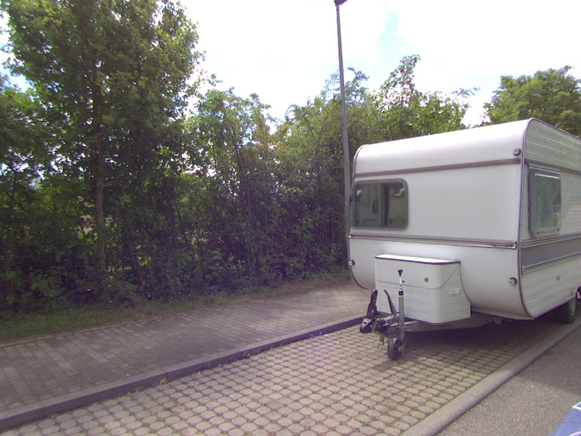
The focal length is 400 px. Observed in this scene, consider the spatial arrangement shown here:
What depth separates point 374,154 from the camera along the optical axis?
18.1 ft

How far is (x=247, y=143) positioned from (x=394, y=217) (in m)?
3.54

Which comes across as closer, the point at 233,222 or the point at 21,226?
the point at 21,226

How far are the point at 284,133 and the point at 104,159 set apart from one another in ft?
13.9

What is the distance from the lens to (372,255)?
5375 mm

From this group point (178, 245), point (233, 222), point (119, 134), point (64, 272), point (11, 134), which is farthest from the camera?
point (233, 222)

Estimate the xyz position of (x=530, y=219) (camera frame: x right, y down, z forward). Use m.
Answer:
(2.39, 0.01, 4.19)

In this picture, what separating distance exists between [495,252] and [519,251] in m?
0.23

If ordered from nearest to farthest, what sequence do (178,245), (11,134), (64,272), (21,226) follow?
(11,134) → (21,226) → (64,272) → (178,245)

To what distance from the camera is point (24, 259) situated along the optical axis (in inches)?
234

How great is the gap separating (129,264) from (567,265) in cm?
634

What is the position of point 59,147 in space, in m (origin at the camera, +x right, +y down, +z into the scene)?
(-3.92, -1.16, 6.52)

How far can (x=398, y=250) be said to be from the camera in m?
5.07

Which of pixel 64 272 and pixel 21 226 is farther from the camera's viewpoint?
pixel 64 272

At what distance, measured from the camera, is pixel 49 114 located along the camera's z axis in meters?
5.95

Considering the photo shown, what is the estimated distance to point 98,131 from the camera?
19.5 feet

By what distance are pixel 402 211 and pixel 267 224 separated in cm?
377

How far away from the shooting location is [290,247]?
908 cm

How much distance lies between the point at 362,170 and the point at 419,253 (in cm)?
134

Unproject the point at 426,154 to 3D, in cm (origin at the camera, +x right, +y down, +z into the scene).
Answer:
(164, -74, 496)

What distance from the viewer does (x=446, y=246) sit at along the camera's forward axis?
4.64 m

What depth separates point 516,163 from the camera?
4248 millimetres
